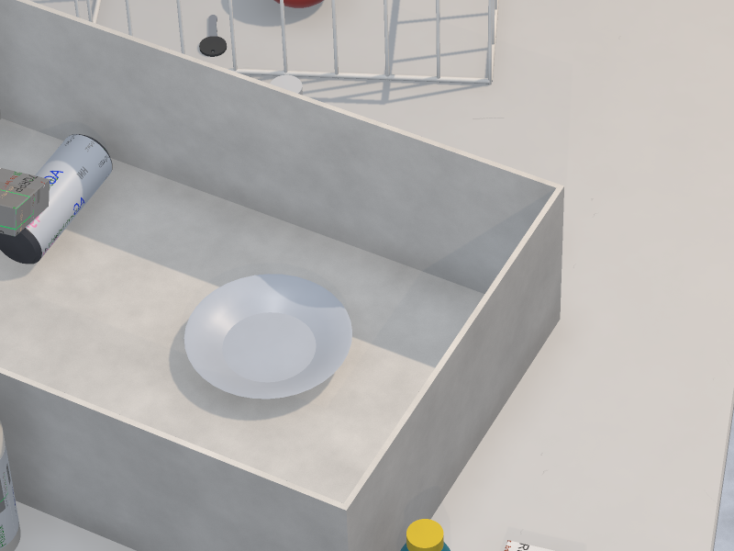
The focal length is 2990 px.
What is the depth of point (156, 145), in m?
2.813
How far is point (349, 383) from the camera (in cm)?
265.7
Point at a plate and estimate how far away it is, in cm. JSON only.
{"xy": [268, 336], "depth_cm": 269.2}
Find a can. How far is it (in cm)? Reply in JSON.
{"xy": [66, 196], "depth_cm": 276.4}
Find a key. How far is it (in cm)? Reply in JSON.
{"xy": [213, 40], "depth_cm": 297.0}
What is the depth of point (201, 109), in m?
2.745
